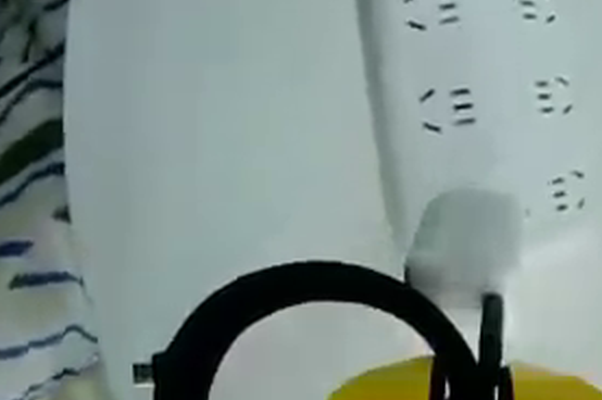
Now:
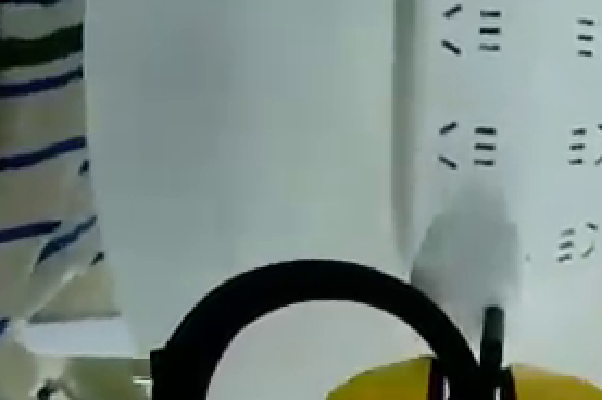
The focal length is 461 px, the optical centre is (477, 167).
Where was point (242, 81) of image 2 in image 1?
[226, 94]
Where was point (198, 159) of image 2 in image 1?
[187, 178]
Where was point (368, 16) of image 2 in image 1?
[336, 22]
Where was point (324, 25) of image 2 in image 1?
[298, 34]
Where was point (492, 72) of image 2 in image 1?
[455, 41]
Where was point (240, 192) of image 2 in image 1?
[231, 206]
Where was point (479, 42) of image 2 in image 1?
[439, 17]
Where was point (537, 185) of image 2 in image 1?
[518, 137]
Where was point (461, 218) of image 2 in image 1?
[455, 182]
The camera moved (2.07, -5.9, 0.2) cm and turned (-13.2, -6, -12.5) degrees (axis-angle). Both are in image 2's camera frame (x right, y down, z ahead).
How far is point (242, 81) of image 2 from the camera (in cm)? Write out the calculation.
In image 1: (226, 94)
Lens distortion: too large to triangulate
Estimated depth ≈ 17.5 cm
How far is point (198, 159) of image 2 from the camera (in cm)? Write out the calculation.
In image 1: (187, 178)
Lens distortion: too large to triangulate
Estimated depth ≈ 17.9 cm
